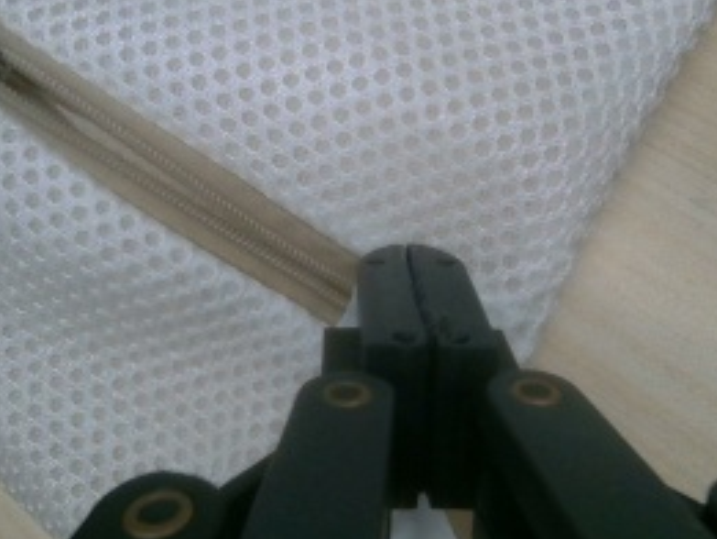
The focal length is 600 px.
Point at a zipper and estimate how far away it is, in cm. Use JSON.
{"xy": [160, 174], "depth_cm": 10.3}
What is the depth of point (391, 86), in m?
0.118
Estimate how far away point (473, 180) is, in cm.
9.7
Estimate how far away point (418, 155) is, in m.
0.098
